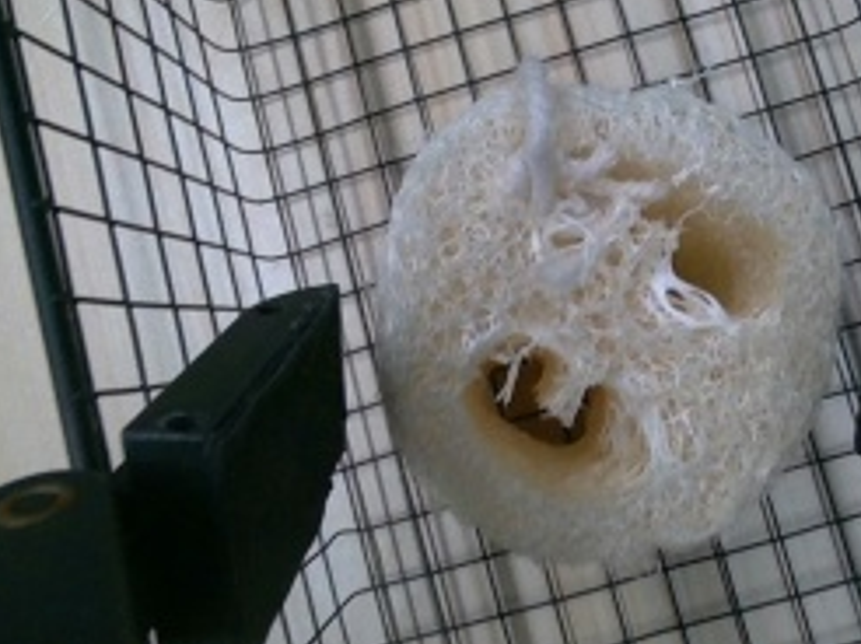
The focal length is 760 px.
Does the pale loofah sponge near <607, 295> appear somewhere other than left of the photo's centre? yes
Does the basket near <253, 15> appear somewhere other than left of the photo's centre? no
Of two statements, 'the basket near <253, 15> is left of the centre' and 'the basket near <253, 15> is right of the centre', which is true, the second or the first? the first
